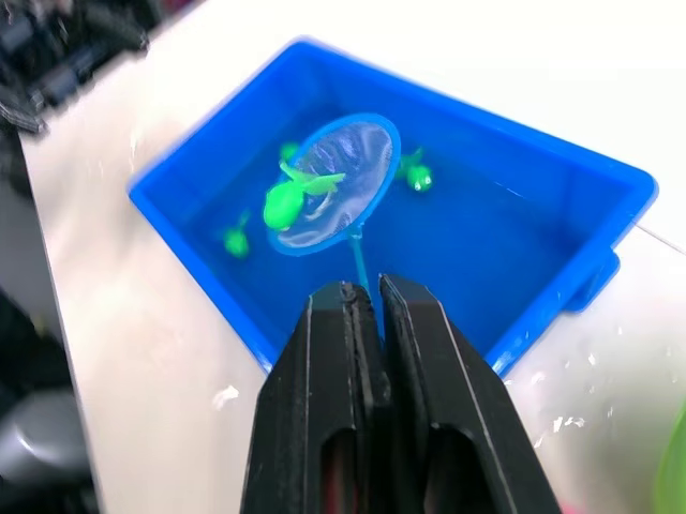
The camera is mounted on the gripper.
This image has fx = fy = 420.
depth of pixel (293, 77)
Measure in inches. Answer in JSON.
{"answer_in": 14.0}
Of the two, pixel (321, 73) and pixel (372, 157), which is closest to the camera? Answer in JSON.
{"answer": "pixel (372, 157)"}
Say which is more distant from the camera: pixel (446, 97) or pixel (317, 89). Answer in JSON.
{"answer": "pixel (317, 89)"}
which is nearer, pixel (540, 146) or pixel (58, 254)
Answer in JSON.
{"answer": "pixel (540, 146)"}
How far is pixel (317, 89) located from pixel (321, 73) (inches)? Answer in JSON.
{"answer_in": 0.8}
